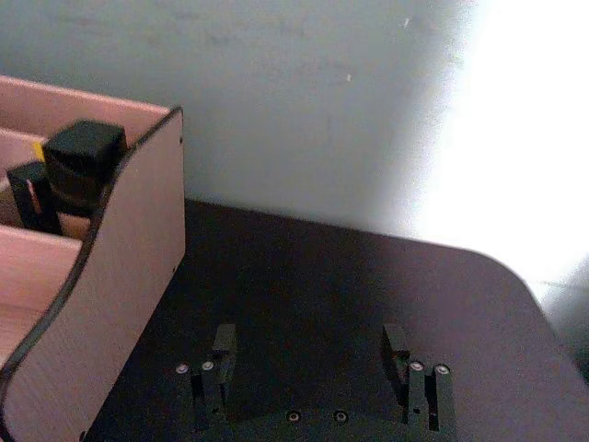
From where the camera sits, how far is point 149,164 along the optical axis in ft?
0.720

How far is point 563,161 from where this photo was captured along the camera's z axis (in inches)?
13.92

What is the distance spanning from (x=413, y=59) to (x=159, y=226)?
252 millimetres

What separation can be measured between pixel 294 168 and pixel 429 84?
0.151 metres

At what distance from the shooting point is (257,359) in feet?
0.850

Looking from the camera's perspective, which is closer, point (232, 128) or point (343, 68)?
point (343, 68)

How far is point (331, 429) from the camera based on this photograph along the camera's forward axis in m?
0.101

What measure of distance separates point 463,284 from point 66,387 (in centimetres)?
33.3

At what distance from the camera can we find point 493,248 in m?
0.421

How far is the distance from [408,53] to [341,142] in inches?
3.84

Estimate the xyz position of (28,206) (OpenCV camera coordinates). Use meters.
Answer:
(-0.145, -0.008, 0.198)

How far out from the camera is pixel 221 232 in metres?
0.364

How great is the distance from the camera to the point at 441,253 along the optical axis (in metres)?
0.390

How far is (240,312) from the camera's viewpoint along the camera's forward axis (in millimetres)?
290

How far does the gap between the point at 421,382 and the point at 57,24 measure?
1.297 feet

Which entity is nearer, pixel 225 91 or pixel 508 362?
pixel 508 362

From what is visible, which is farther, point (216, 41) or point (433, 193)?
point (433, 193)

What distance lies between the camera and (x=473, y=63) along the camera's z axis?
1.017 feet

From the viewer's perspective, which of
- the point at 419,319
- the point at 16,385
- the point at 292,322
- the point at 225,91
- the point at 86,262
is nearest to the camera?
the point at 16,385

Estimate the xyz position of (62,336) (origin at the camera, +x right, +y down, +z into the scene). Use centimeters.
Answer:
(-10.3, 5.2, 16.1)

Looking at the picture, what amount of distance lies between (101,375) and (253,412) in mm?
94

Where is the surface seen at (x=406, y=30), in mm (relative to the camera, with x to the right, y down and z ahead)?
(95, -159, 300)

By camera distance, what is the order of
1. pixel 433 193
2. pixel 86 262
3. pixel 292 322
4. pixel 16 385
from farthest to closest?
pixel 433 193
pixel 292 322
pixel 86 262
pixel 16 385
